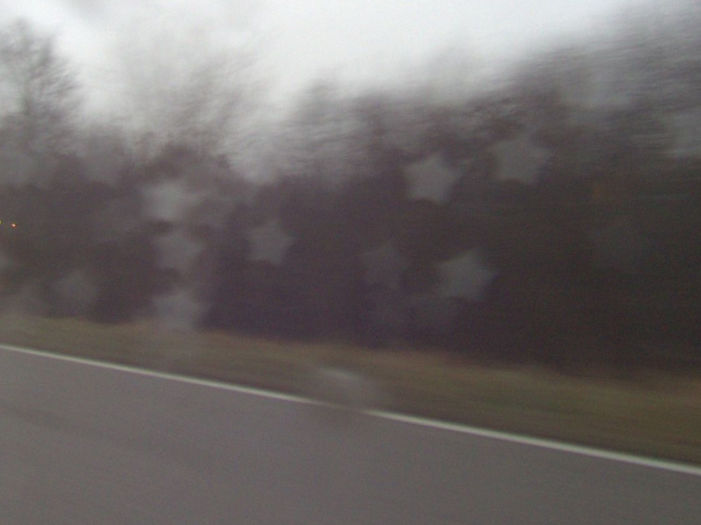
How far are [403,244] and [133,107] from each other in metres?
8.02

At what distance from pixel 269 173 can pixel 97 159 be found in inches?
251

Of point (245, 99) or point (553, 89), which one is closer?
point (553, 89)

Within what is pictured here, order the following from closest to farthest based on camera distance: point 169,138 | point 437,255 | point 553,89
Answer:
point 553,89 → point 437,255 → point 169,138

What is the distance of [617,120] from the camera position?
973 centimetres

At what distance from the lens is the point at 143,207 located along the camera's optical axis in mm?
14735

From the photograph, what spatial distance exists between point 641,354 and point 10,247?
1434cm

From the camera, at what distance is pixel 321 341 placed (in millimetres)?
14035

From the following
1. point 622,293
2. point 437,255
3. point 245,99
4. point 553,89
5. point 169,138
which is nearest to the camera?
point 622,293

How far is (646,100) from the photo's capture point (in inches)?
390

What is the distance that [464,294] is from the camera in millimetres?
10746

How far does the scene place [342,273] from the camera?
1138 cm

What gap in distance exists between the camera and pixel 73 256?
47.5ft

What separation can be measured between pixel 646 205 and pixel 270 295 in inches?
218

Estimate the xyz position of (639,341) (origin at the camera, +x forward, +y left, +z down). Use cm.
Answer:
(932, -339, 90)

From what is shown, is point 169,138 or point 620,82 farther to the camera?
point 169,138

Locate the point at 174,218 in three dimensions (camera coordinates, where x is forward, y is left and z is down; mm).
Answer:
(13712, 3518, -848)

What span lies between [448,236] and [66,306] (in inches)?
356

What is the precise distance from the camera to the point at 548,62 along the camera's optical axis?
1023cm

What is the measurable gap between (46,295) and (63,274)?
24.3 inches

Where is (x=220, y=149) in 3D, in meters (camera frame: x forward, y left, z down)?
(15.06, 2.82, -2.39)

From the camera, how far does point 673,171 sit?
9.54 meters

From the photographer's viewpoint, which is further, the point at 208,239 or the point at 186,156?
the point at 186,156
